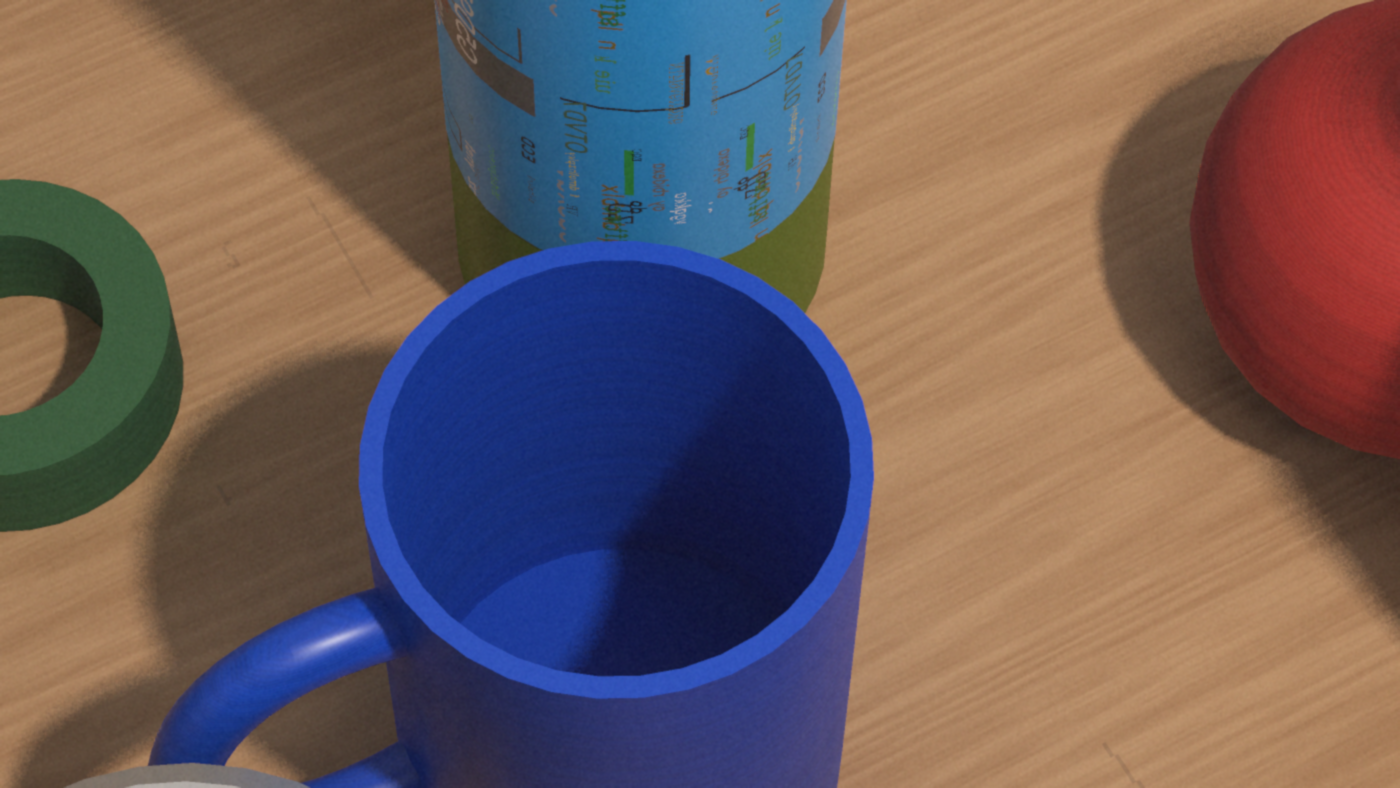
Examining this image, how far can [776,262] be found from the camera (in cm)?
56.7

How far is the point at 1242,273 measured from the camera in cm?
54.9

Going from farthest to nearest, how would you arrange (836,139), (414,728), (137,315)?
(836,139) > (137,315) > (414,728)

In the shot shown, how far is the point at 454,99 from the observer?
54.3cm

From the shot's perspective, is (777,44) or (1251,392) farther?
(1251,392)

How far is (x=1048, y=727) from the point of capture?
56.2 centimetres

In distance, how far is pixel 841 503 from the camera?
0.50 metres

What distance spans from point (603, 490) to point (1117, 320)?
96 mm

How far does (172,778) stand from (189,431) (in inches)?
5.97

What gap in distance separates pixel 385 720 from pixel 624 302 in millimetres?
92

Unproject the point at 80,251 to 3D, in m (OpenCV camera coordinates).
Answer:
(-0.097, -0.022, 0.578)

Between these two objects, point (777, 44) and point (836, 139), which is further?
point (836, 139)

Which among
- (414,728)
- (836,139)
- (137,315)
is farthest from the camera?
(836,139)

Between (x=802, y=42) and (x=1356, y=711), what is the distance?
13.8 cm

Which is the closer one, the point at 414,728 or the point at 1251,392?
the point at 414,728

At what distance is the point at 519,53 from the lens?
51.0 centimetres

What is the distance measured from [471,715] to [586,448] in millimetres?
68

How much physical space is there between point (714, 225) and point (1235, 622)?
0.10m

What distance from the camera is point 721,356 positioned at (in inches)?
20.08

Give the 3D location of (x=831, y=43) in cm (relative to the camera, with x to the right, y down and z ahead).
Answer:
(1.9, -5.0, 53.1)

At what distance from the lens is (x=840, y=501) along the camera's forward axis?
0.50 m

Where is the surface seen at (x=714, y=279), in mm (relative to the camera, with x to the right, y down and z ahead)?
(2, -15, 493)

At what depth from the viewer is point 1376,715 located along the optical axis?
564mm
